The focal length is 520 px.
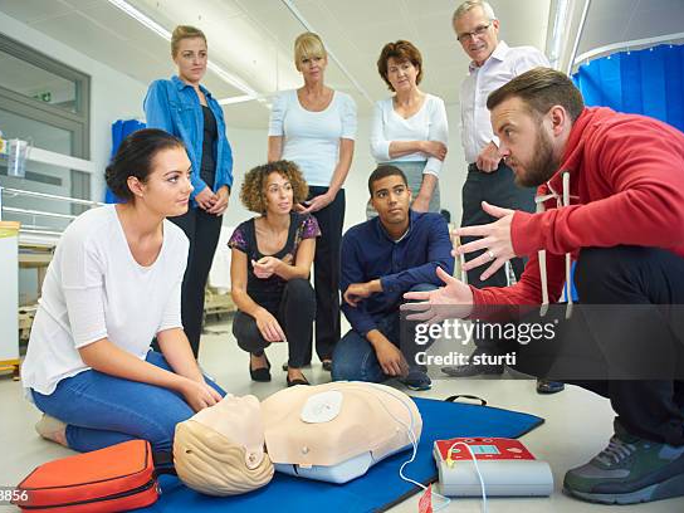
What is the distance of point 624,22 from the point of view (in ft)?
15.0

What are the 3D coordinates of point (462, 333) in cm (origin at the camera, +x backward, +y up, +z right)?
(-167, -25, 38)

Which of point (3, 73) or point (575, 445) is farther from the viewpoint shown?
point (3, 73)

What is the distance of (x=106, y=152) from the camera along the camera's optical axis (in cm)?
584

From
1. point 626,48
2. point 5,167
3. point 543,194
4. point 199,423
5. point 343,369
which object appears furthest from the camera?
point 5,167

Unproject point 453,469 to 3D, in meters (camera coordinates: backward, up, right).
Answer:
(-1.11, -0.45, 0.23)

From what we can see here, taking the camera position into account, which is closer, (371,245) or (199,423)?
(199,423)

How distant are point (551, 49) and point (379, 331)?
14.3 ft

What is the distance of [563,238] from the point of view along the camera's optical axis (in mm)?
1056

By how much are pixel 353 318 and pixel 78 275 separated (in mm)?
1143

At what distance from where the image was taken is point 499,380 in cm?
232

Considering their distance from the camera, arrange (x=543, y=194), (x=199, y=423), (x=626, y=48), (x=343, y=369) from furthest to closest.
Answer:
1. (x=626, y=48)
2. (x=343, y=369)
3. (x=543, y=194)
4. (x=199, y=423)

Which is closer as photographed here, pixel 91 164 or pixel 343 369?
pixel 343 369

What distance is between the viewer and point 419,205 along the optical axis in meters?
2.49

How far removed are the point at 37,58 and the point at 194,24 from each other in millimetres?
1618

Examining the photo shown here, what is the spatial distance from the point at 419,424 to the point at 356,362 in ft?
2.48

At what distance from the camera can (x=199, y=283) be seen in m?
2.19

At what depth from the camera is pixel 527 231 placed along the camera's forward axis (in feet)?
3.58

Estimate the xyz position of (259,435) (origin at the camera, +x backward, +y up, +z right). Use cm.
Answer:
(-113, -39, -18)

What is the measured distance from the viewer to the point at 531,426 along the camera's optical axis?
155 centimetres

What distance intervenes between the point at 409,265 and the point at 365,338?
0.37m

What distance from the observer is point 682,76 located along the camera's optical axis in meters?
3.54

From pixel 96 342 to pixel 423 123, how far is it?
72.8 inches
